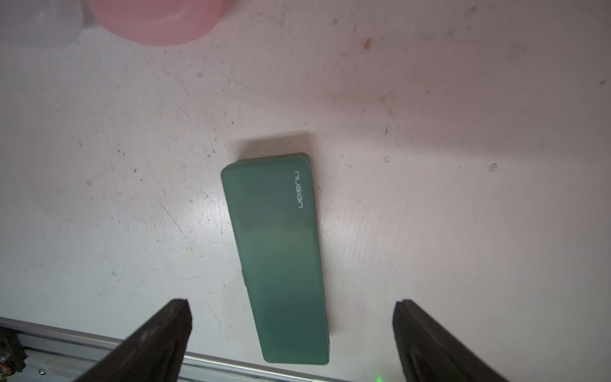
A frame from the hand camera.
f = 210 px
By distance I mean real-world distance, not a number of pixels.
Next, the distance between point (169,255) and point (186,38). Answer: Looks like 18.6 cm.
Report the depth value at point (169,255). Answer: Point (169,255) sits about 22.3 cm away.
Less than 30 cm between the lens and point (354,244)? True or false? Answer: true
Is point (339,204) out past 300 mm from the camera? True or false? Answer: false
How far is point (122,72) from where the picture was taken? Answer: About 17.1 cm.
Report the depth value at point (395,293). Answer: Looks like 20.6 cm.
